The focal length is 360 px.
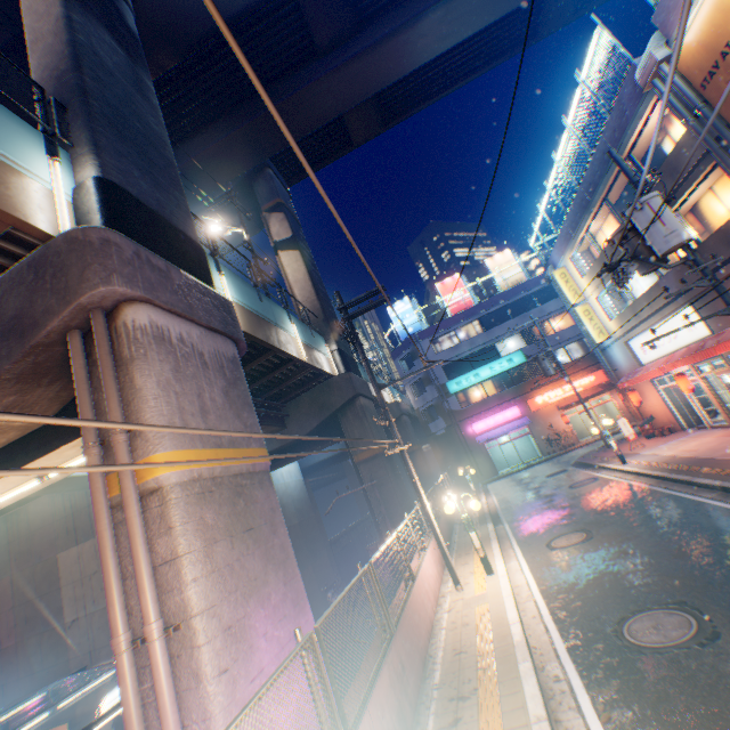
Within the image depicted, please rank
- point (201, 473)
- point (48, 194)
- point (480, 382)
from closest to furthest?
point (201, 473) → point (48, 194) → point (480, 382)

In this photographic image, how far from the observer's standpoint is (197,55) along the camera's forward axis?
18.4 m

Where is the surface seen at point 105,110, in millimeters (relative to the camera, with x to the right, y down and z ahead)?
(-5949, -5844, 8367)

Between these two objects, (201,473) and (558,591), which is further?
(558,591)

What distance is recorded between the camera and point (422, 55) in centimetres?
2105

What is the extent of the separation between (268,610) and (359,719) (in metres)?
2.46

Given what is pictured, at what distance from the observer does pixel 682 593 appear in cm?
644

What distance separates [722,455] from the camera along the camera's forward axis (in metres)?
12.4

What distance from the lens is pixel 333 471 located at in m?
68.5

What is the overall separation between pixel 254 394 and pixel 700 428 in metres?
21.8

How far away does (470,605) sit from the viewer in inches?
351

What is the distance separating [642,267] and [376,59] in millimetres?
18574

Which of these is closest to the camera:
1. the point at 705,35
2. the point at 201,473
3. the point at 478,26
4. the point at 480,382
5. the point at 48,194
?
the point at 201,473

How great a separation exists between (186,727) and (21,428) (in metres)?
6.19

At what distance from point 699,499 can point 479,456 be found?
24503 mm

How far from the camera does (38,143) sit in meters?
6.90

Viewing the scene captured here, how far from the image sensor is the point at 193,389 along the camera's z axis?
6.79 metres

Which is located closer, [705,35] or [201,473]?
[201,473]

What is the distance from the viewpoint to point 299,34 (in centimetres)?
1920

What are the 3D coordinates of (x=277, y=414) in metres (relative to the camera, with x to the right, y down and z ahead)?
(-4.42, 2.51, 18.50)

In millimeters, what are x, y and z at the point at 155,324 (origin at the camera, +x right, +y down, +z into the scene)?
(-3799, -735, 6625)

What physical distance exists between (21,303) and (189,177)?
2001 centimetres
